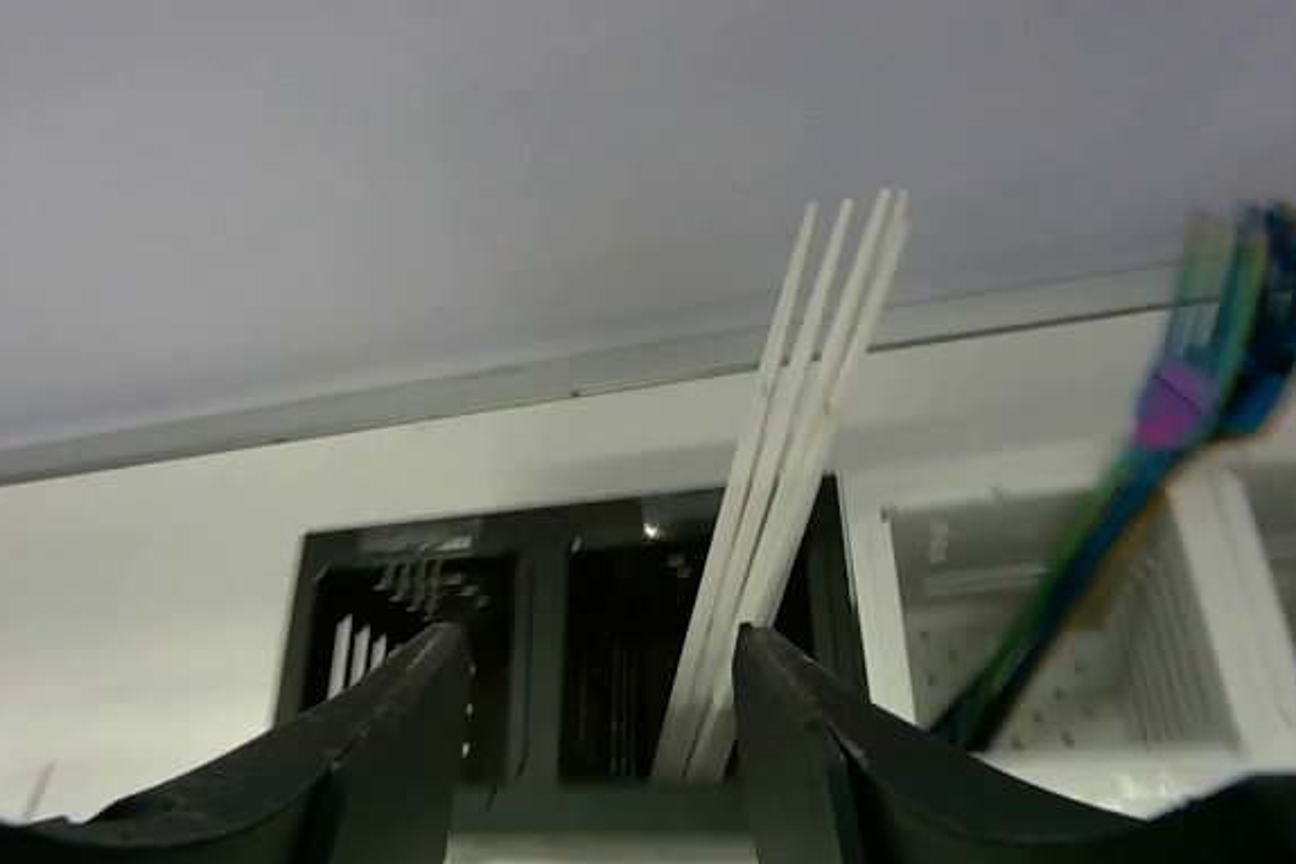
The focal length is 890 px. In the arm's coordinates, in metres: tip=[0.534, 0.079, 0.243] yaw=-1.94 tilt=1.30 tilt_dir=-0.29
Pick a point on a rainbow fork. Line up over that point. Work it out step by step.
Rainbow fork: pixel (1168, 411)
Spot straight below the gripper: (726, 773)
Error right in the image ≈ 0.127 m
Error up in the image ≈ 0.078 m
Image right, in the arm's axes = (cos(yaw), sin(yaw)) = (cos(-1.94), sin(-1.94)) = (-0.361, -0.933)
Image up, in the arm's axes = (-sin(yaw), cos(yaw)) = (0.933, -0.361)
Move = error right × image right + error up × image up = 0.127 × (-0.361, -0.933) + 0.078 × (0.933, -0.361) = (0.027, -0.147) m
Goal = tip + move = (0.534, 0.079) + (0.027, -0.147) = (0.561, -0.068) m
Length of the move = √(0.027² + (-0.147)²) = 0.149 m
Lined up before the move (within 0.02 m)? 0.149 ≥ 0.02, so no
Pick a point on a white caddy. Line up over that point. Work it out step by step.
White caddy: pixel (1215, 662)
Spot straight below the gripper: (726, 773)
Error right in the image ≈ 0.129 m
Error up in the image ≈ 0.017 m
Image right, in the arm's axes = (cos(yaw), sin(yaw)) = (cos(-1.94), sin(-1.94)) = (-0.361, -0.933)
Image up, in the arm's axes = (-sin(yaw), cos(yaw)) = (0.933, -0.361)
Move = error right × image right + error up × image up = 0.129 × (-0.361, -0.933) + 0.017 × (0.933, -0.361) = (-0.031, -0.126) m
Goal = tip + move = (0.534, 0.079) + (-0.031, -0.126) = (0.503, -0.047) m
Length of the move = √((-0.031)² + (-0.126)²) = 0.130 m
Lined up before the move (within 0.02 m)? 0.130 ≥ 0.02, so no
